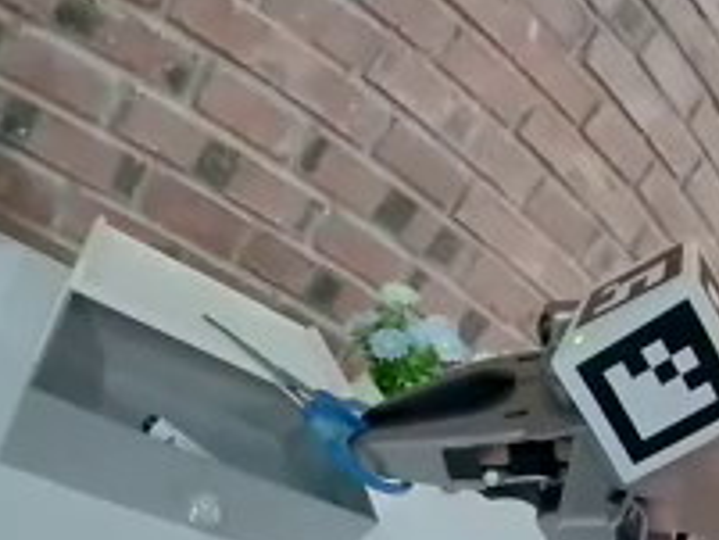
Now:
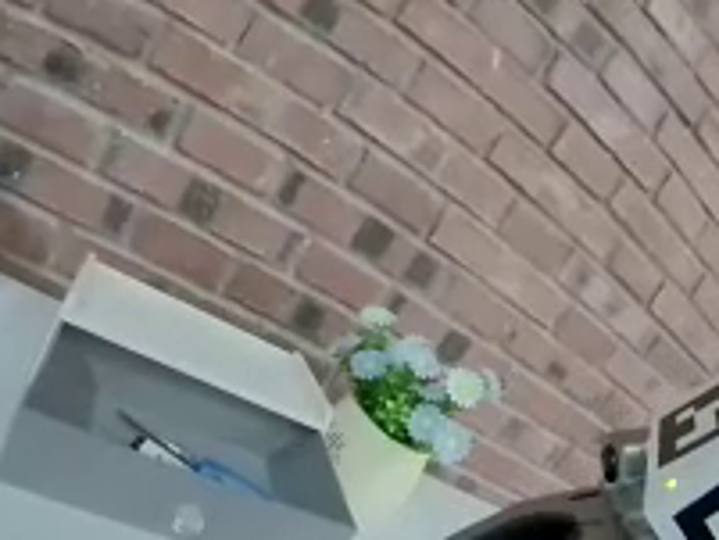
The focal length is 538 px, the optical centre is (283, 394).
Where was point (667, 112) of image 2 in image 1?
[702, 98]
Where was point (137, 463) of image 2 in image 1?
[149, 446]
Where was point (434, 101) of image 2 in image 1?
[467, 70]
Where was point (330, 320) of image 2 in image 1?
[348, 294]
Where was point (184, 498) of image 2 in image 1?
[199, 485]
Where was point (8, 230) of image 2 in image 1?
[12, 188]
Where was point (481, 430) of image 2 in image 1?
hidden
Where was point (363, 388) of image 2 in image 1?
[381, 367]
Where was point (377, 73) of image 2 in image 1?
[409, 37]
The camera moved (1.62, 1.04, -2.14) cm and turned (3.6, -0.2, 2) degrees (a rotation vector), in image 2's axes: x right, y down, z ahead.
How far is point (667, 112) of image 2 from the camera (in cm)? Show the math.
Match in image 1: (702, 98)
Lens distortion: too large to triangulate
Depth ≈ 58.1 cm
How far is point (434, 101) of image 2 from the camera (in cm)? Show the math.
Match in image 1: (467, 70)
Lens distortion: too large to triangulate
Depth ≈ 54.6 cm
